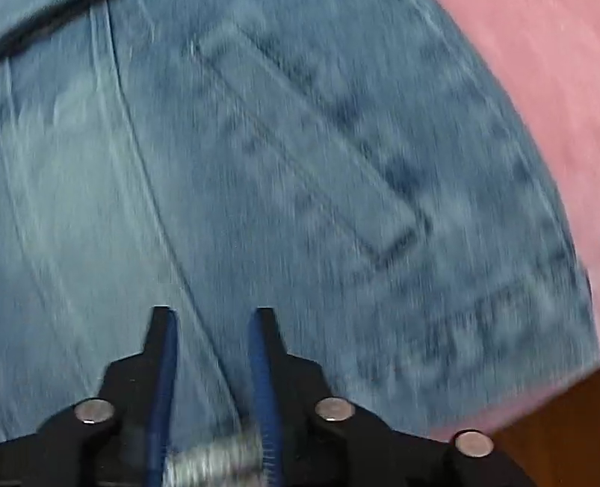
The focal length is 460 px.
pixel [474, 370] distance to camera ... 196mm
pixel [29, 477] distance to camera ... 57mm
pixel [309, 395] distance to camera ... 98mm
